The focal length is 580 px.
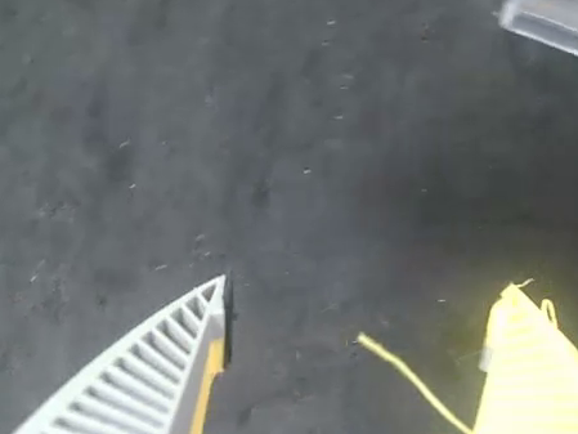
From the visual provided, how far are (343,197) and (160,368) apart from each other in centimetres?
10.1

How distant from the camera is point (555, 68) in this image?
0.178 m

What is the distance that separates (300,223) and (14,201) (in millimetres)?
97

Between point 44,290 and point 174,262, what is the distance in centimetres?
4.6

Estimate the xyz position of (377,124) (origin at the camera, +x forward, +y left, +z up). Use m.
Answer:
(0.185, -0.028, 0.029)

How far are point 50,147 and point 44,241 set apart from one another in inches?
1.25

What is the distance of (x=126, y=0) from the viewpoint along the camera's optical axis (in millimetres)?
191

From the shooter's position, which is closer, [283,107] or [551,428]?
[551,428]

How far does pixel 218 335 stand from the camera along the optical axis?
11.8 cm

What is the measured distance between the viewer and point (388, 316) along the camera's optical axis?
7.42 inches

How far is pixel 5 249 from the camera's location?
0.201m

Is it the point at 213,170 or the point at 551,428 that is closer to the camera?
the point at 551,428

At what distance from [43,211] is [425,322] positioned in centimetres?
13.2

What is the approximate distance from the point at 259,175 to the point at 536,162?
8.6 cm

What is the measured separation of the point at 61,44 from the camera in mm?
194

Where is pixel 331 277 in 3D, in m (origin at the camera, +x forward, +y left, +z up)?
(0.190, -0.014, -0.020)

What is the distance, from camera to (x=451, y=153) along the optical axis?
183 mm

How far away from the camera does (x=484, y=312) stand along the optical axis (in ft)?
0.606

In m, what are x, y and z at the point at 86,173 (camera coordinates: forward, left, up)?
(0.196, 0.067, 0.015)

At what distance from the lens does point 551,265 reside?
0.182 m
